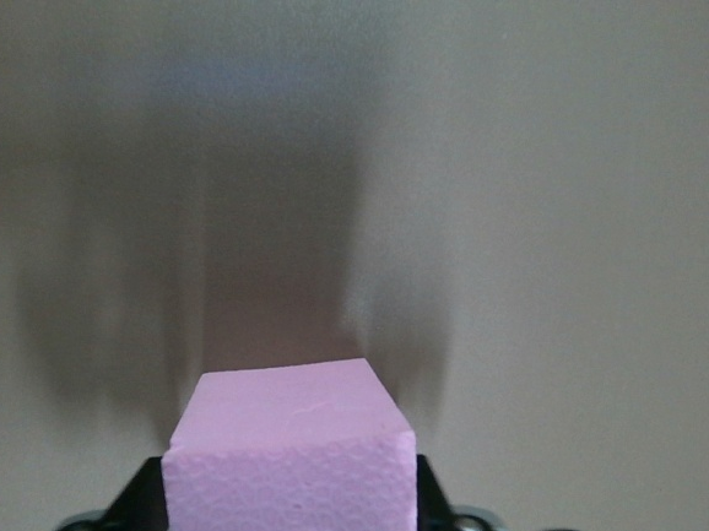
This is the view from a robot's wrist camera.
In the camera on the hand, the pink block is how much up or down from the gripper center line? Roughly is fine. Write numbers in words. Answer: up by thirty millimetres
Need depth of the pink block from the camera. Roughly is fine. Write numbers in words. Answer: one hundred five millimetres
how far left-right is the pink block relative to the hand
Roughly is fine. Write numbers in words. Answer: right by four millimetres
